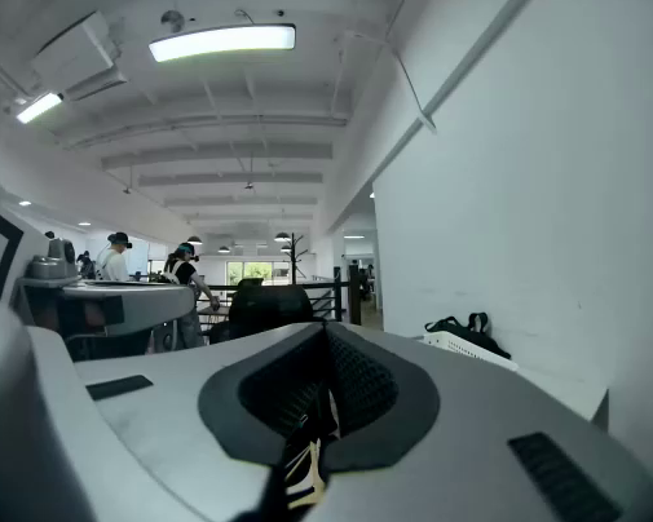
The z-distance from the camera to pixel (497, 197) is 0.65 m.
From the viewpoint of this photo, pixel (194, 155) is 3.19 m away.
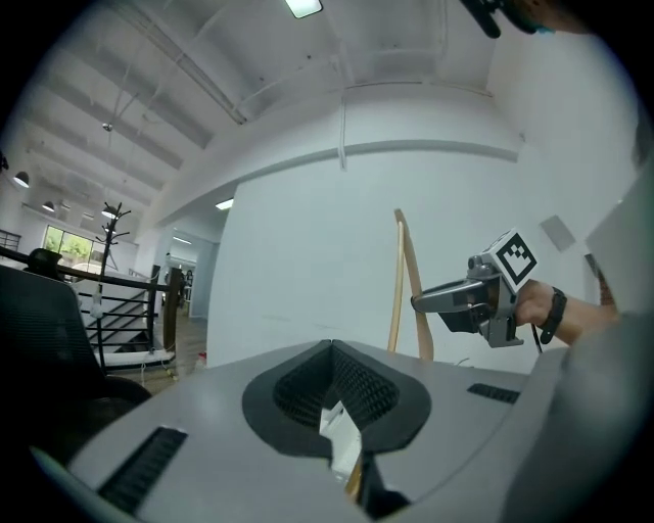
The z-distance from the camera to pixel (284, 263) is 0.89 m.
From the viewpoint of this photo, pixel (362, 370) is 0.07 m away.
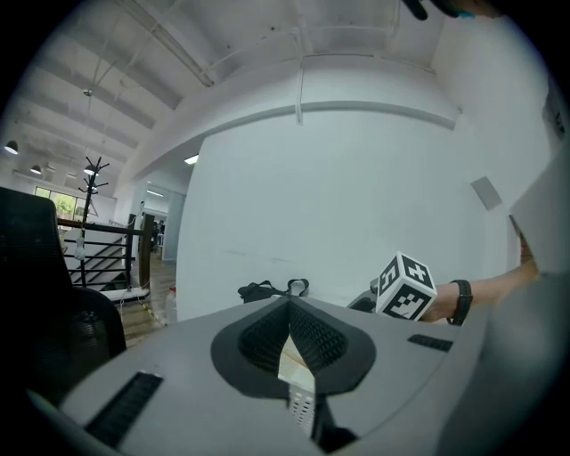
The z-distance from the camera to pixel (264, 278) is 0.76 m.
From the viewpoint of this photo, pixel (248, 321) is 0.07 m away.
